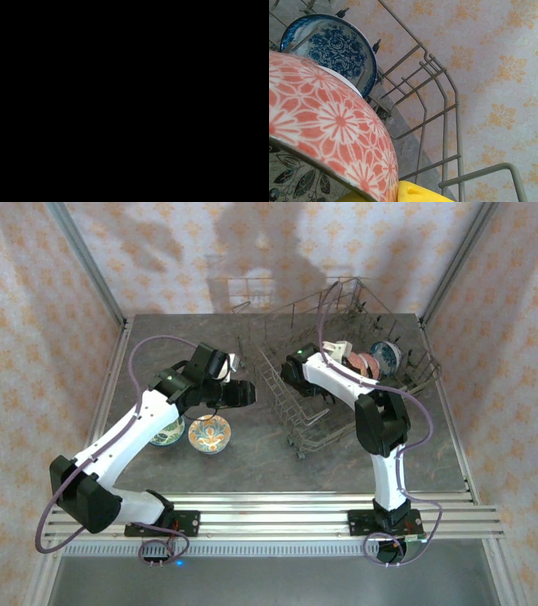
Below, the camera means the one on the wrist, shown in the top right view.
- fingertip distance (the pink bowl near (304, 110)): 5.9 cm
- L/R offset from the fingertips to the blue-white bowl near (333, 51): left by 8.7 cm
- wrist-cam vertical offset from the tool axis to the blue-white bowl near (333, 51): up by 2.4 cm
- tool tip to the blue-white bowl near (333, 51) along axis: 22.5 cm
